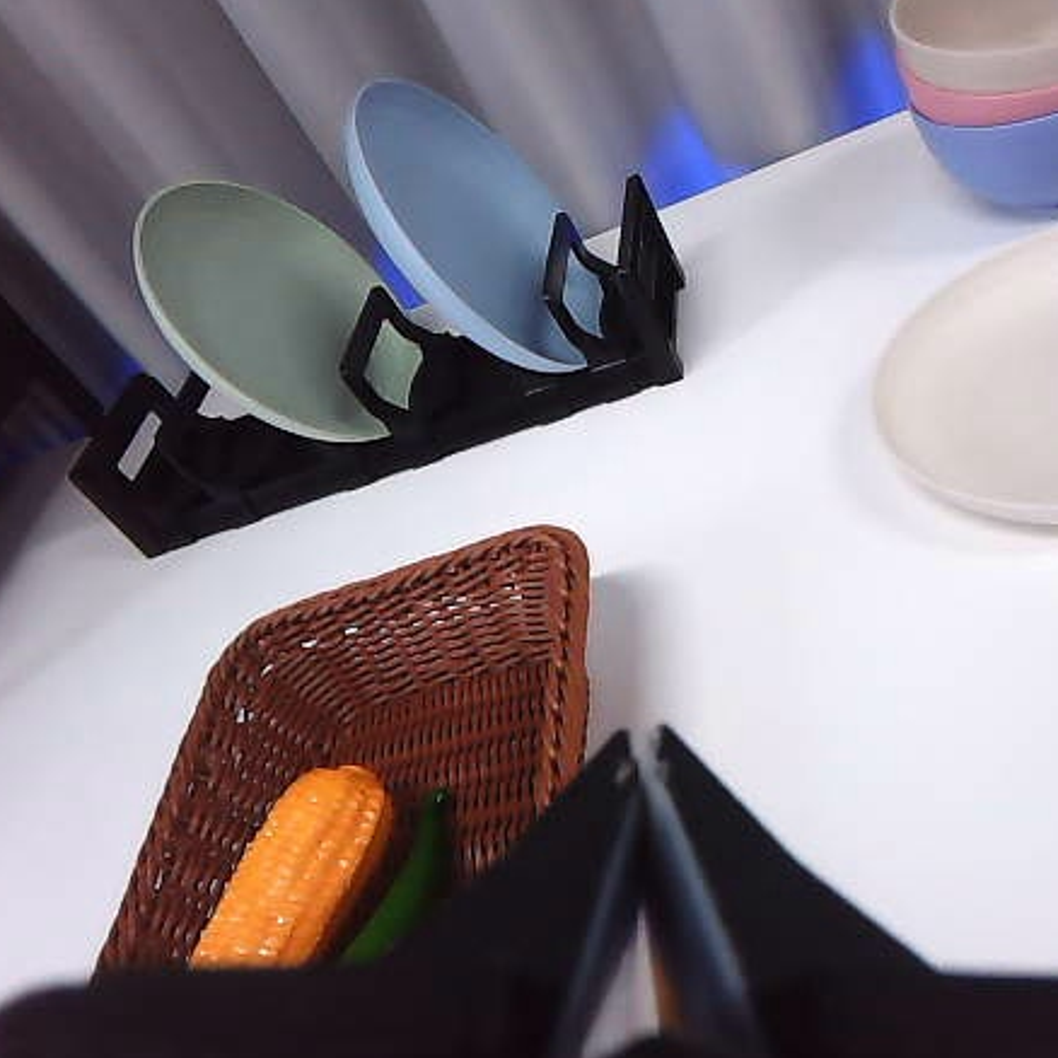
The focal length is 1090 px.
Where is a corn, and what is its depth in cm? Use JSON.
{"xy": [300, 865], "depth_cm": 41.0}
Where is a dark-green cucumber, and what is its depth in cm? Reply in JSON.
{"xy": [409, 875], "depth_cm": 41.3}
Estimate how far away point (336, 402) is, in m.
0.675
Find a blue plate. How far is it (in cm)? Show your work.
Pixel: (457, 225)
Opposite edges: (360, 88), (582, 365)
Span in the image = sqrt((582 - 360)**2 + (365 - 88)**2) = 355 px
Actual span ~ 19.1 cm
Depth = focal length * actual span / span in the image = 1090 * 19.1 / 355 = 58.6 cm
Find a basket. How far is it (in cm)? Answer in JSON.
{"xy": [457, 660], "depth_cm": 51.3}
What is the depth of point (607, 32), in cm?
75.6
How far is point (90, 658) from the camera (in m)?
0.689
